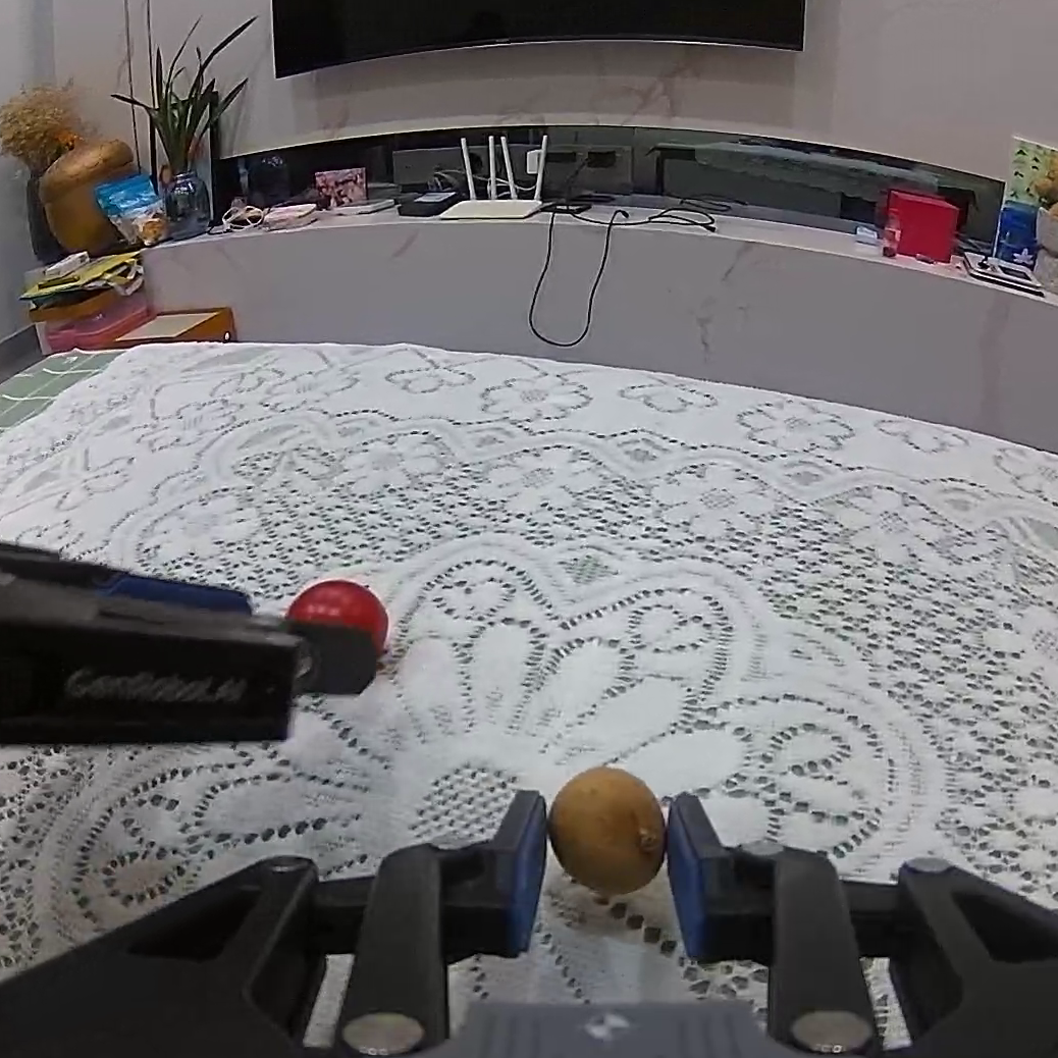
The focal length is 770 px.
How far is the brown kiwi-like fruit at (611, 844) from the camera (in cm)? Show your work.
Actual span ≈ 2.6 cm
Endpoints: (587, 769), (628, 893)
Span in the image = √((628 - 587)² + (893 - 769)²) = 131 px
Depth = focal length · actual span / span in the image = 770 · 2.6 / 131 = 15.3 cm
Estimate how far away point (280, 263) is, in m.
1.530
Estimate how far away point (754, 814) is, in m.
0.197
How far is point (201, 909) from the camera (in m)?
0.076
